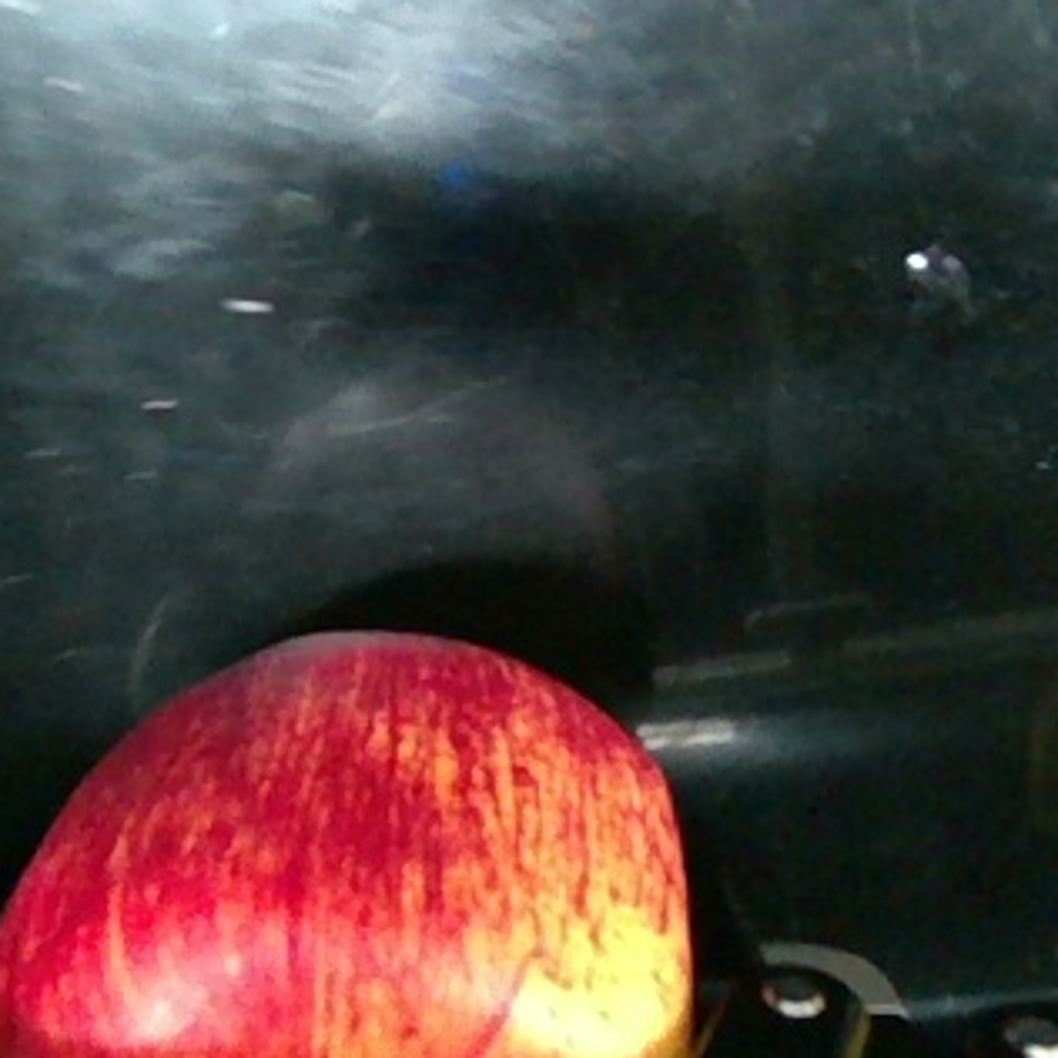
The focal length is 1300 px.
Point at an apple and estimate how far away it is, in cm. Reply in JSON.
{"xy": [343, 909], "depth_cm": 10.3}
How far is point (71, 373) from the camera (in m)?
0.164
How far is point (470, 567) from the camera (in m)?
0.170
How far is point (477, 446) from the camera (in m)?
0.166
